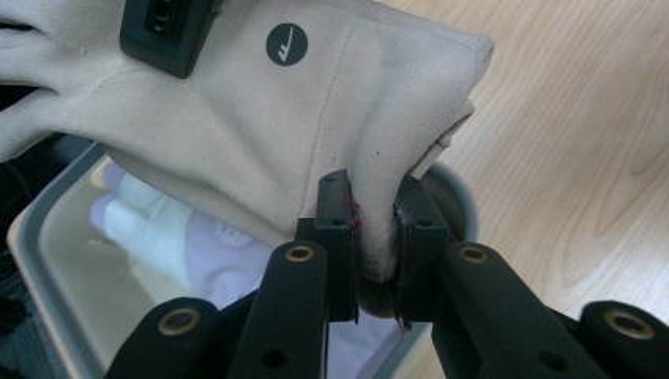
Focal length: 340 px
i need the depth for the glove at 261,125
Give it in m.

0.135 m.

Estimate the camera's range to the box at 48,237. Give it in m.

0.252 m.

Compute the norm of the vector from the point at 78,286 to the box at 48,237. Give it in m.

0.055 m.

